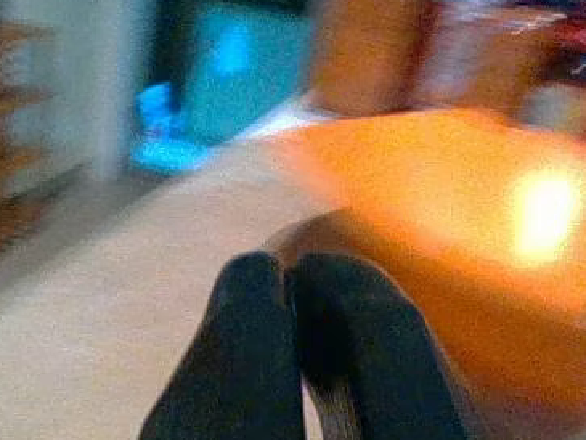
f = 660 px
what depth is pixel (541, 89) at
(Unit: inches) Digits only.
18.5

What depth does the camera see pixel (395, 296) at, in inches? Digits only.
3.3

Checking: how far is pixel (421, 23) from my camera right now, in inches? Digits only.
20.1

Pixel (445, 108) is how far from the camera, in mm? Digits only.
526

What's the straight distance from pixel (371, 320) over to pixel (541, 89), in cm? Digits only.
44.1

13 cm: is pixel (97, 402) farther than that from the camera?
Yes.

